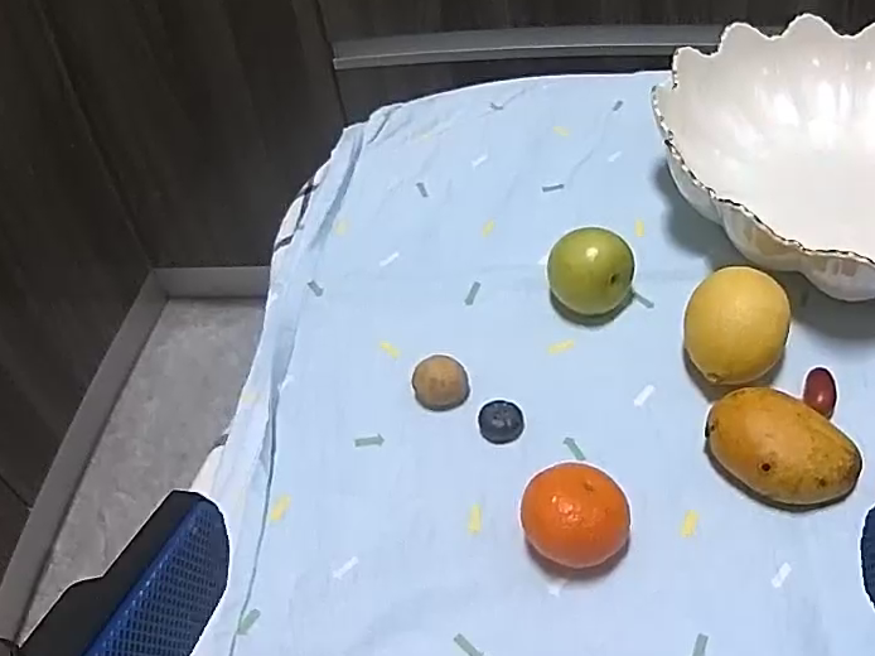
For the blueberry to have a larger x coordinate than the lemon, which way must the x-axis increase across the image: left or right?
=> Left.
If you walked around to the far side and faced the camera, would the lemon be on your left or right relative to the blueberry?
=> Left.
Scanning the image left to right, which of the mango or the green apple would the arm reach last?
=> The mango.
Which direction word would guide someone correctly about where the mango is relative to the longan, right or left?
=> Right.
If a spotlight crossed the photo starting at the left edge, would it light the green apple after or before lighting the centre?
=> After.
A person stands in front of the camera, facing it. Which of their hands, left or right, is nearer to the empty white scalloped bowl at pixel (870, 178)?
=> Left.
